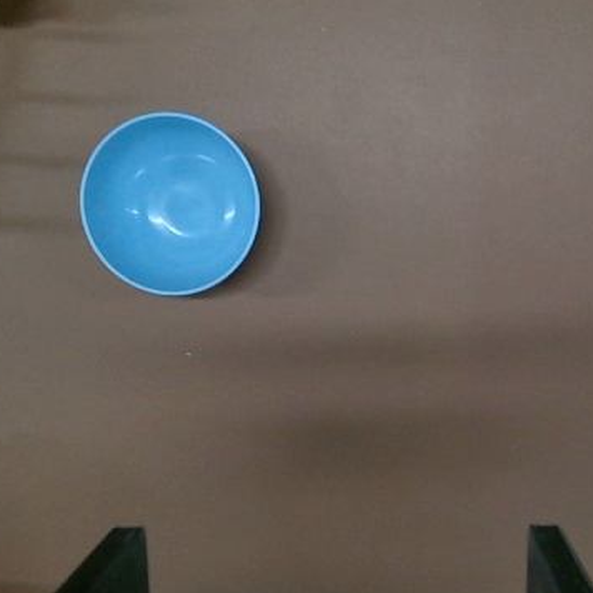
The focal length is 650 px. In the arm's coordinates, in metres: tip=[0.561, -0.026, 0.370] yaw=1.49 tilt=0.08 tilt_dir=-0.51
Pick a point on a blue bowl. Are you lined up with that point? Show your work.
Blue bowl: at (169, 204)
Spot straight below the gripper: (383, 297)
Gap right in the image ≈ -0.169 m
Gap up in the image ≈ 0.080 m
Image right, in the arm's axes = (cos(yaw), sin(yaw)) = (cos(1.49), sin(1.49)) = (0.081, 0.997)
Image up, in the arm's axes = (-sin(yaw), cos(yaw)) = (-0.997, 0.081)
Move = gap right × image right + gap up × image up = -0.169 × (0.081, 0.997) + 0.080 × (-0.997, 0.081) = (-0.093, -0.162) m
New position = tip + move = (0.561, -0.026) + (-0.093, -0.162) = (0.468, -0.188) m
Distance to move = √((-0.093)² + (-0.162)²) = 0.187 m
Lined up (within 0.02 m)? 0.187 ≥ 0.02, so no
